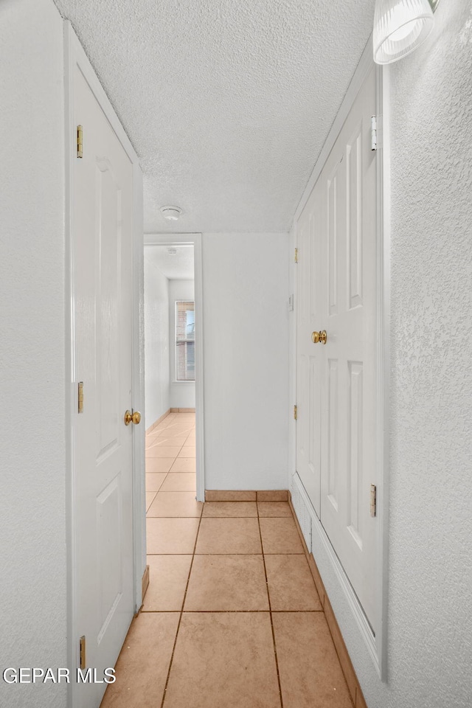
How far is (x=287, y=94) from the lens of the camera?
4.17 ft

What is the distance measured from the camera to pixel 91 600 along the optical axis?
1.11 m

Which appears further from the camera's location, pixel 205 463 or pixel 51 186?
pixel 205 463

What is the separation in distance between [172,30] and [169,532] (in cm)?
251

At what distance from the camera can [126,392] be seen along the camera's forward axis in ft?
4.90

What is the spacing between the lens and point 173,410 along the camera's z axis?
6.77 meters

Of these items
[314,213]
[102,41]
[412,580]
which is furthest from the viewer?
[314,213]

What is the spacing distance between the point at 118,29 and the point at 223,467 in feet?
8.53

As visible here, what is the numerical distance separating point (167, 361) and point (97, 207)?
5.47 metres

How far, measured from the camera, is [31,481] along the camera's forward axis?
81 cm

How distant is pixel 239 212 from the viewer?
94.1 inches

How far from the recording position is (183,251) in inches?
174

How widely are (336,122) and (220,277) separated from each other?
60.5 inches

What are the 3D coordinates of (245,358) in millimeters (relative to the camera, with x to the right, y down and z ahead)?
(79, 38, 2830)

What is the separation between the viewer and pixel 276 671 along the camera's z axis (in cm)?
133

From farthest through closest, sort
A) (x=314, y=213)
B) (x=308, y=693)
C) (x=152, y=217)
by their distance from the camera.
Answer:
(x=152, y=217) → (x=314, y=213) → (x=308, y=693)

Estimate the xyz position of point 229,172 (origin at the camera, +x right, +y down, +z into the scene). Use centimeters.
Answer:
(-3, -94, 184)

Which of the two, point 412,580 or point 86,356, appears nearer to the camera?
point 412,580

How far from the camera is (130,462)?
61.5 inches

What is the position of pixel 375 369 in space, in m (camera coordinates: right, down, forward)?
(0.40, 0.04, 1.01)

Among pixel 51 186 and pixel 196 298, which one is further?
pixel 196 298

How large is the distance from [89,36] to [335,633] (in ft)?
7.35

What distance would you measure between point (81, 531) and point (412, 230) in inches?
47.6
